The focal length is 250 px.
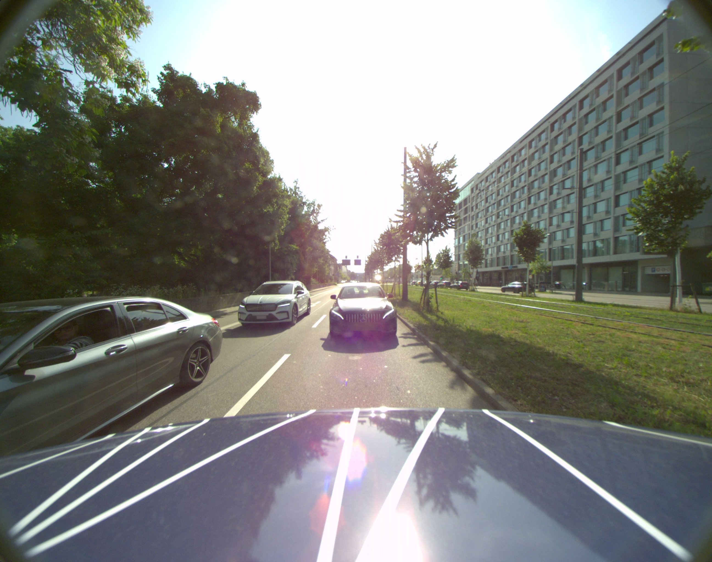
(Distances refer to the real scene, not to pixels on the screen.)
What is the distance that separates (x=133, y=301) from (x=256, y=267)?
11.4m

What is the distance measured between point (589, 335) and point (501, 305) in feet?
28.1

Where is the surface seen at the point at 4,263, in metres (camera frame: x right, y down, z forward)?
(-8.75, -0.51, 6.19)

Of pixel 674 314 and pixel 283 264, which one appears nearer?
pixel 674 314

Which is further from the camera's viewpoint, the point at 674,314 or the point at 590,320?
the point at 674,314

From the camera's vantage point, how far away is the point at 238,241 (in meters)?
20.7

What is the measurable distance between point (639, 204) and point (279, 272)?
26286 mm

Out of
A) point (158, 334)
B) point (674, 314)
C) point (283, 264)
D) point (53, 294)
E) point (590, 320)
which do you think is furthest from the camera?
point (283, 264)

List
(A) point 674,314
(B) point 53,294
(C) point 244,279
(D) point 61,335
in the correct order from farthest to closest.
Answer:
(C) point 244,279, (A) point 674,314, (B) point 53,294, (D) point 61,335

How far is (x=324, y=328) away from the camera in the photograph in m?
8.63

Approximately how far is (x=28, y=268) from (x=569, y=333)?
578 inches

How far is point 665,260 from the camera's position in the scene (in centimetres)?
3015

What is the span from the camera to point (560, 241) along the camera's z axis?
43.3 meters

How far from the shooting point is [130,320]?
3.13 m

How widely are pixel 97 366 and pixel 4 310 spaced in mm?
6952

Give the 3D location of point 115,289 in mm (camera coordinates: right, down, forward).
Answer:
(-9091, 207, 9404)

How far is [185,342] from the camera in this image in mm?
3586

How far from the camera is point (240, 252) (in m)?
19.6

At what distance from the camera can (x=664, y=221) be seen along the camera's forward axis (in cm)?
1170

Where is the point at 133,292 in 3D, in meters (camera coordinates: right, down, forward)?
(-8.72, 0.32, 9.75)

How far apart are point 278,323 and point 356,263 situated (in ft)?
191

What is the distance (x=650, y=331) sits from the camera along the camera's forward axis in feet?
23.8

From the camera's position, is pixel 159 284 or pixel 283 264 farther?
pixel 283 264
